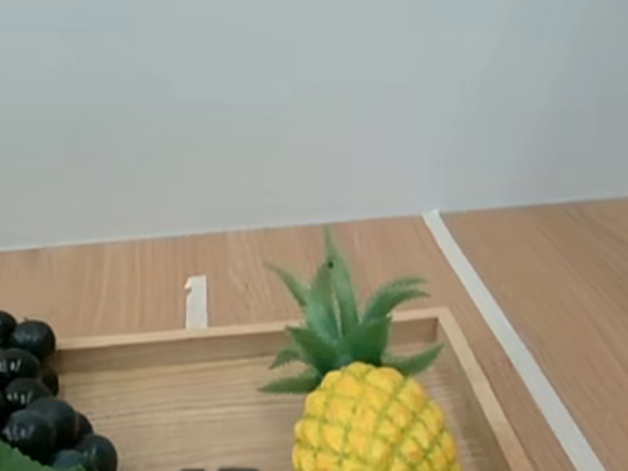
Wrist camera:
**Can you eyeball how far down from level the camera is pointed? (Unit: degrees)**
28°

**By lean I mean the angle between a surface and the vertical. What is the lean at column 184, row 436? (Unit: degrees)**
89°

